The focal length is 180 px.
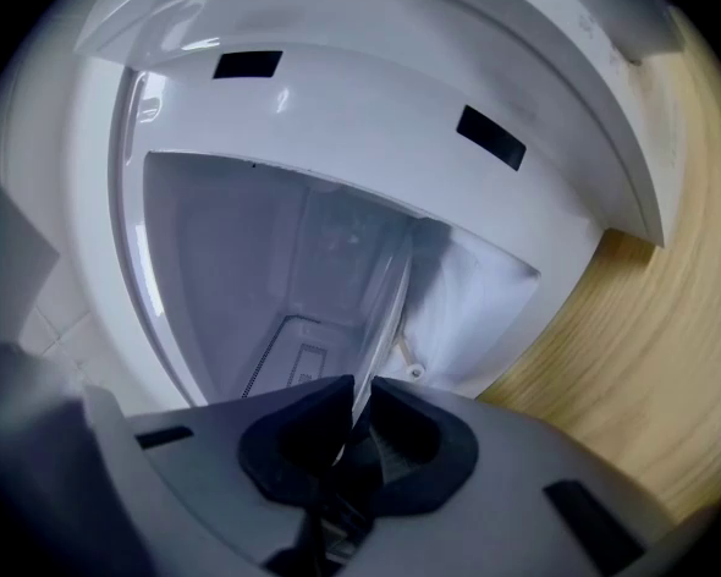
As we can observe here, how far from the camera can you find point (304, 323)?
0.39 meters

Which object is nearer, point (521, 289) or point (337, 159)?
point (337, 159)

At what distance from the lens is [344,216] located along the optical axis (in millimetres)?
307

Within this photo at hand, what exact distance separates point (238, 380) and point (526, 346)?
311 millimetres

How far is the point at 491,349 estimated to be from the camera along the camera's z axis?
0.257ft

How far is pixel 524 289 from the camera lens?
2.65 inches

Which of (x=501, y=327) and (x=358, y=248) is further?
(x=358, y=248)

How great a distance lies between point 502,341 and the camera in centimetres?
7.6

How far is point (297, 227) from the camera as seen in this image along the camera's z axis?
0.30 metres

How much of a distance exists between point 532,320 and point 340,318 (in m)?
0.37

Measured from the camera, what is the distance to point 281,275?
1.078ft

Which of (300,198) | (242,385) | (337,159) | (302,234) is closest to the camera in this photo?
(337,159)

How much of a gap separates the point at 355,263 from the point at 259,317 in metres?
0.20

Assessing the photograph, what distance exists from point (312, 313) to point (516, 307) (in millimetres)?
376

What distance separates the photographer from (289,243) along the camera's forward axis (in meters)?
0.31

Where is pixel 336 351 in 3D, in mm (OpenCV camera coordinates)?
(-50, 130, 369)

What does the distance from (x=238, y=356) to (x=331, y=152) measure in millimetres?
278

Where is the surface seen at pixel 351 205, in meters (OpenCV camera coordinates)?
(-0.016, -0.139, 0.295)

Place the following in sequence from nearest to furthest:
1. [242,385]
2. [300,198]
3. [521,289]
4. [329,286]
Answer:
[521,289] → [242,385] → [300,198] → [329,286]

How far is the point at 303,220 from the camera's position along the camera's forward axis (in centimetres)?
30.3

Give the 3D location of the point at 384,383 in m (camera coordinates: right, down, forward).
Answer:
(0.012, 0.049, 0.088)

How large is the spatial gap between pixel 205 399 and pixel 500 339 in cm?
23.6
